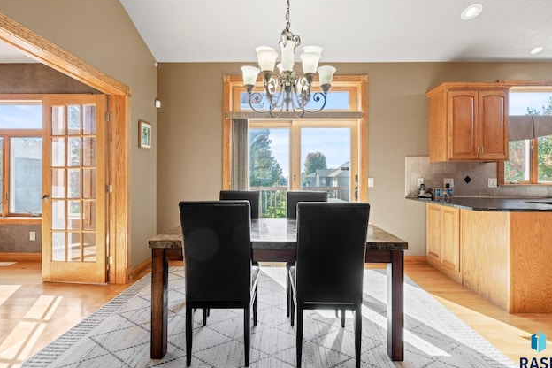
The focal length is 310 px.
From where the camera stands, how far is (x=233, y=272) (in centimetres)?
182

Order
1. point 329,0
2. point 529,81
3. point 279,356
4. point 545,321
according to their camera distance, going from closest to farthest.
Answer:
point 279,356, point 545,321, point 329,0, point 529,81

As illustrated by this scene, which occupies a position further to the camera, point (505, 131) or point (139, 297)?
point (505, 131)

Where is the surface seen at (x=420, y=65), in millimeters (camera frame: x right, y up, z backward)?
(1921, 1580, -4050)

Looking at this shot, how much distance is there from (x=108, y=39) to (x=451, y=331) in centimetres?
397

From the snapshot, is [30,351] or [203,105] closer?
[30,351]

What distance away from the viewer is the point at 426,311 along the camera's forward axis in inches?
104

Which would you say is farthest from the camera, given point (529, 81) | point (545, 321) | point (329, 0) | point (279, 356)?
point (529, 81)

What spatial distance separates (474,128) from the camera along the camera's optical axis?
3675 mm

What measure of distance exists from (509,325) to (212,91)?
3.98 metres

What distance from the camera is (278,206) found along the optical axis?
4267 millimetres

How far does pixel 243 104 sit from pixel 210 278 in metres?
2.94

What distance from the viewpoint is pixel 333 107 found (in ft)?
13.7

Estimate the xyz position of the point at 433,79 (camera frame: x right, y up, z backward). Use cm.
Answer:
(210, 139, -405)

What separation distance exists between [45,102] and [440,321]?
440 centimetres

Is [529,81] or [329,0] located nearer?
[329,0]

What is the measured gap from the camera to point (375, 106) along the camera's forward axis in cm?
409

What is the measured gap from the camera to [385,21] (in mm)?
3476

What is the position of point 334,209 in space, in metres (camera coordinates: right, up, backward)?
(0.33, -0.14, -1.73)

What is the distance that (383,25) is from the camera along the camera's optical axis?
353 cm

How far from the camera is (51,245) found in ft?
11.0

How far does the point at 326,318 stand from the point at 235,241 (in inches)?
48.9

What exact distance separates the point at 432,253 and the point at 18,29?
179 inches
